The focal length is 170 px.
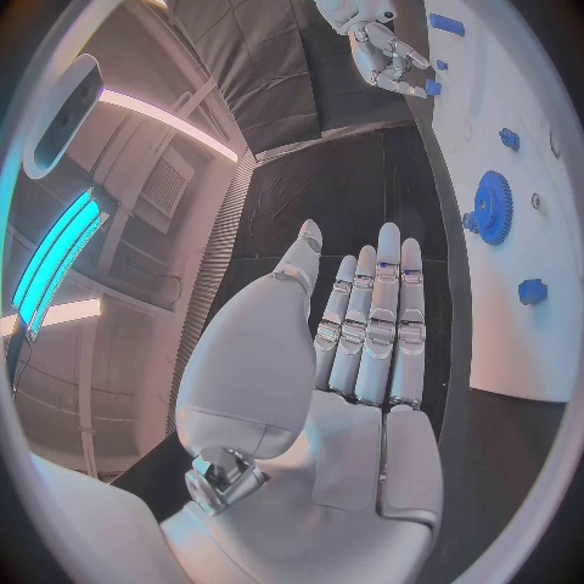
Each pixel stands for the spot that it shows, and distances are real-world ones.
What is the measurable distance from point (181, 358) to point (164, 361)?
1.181 feet

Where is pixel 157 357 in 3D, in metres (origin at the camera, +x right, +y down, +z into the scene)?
(-1.569, 0.587, 1.452)

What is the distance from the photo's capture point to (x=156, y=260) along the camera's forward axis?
5.019 feet

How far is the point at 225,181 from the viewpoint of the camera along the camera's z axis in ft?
6.304

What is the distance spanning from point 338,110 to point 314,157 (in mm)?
370

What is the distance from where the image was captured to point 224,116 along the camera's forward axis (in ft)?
6.215

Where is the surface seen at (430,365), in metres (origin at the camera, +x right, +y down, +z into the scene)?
(0.491, 0.211, 0.459)

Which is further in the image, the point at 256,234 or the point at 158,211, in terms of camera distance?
the point at 158,211

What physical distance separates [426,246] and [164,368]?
2400 mm

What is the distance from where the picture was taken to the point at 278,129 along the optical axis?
108.3 cm

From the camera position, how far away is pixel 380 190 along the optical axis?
28.51 inches

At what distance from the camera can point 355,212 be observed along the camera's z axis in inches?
30.30

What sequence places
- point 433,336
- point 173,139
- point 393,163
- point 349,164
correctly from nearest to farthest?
point 433,336
point 393,163
point 349,164
point 173,139

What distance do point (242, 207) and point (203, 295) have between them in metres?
0.746

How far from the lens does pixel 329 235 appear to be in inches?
32.26

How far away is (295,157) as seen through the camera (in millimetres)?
1158

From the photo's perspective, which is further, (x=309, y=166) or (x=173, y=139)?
(x=173, y=139)

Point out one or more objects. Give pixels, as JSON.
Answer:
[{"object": "gear", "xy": [490, 206]}]
